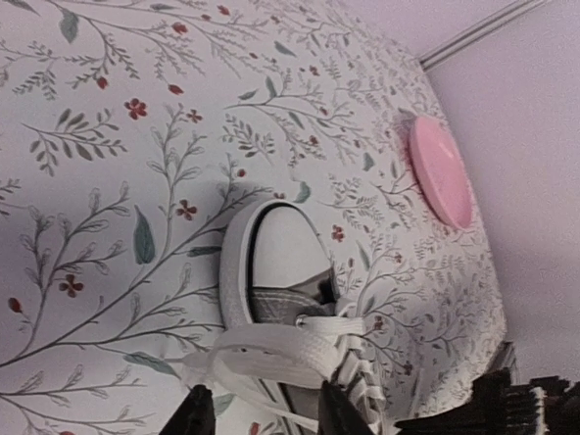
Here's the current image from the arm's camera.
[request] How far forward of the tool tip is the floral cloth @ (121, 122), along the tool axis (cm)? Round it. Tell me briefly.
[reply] Approximately 14 centimetres.
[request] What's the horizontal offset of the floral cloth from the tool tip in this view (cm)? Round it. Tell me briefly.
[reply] 9 centimetres left or so.
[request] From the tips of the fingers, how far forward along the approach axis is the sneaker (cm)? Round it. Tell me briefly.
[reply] 7 centimetres ahead.
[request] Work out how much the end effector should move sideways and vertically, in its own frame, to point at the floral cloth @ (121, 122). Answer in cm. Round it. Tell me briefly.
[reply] Move 9 centimetres left and 7 centimetres up.
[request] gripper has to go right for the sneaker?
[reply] Yes.
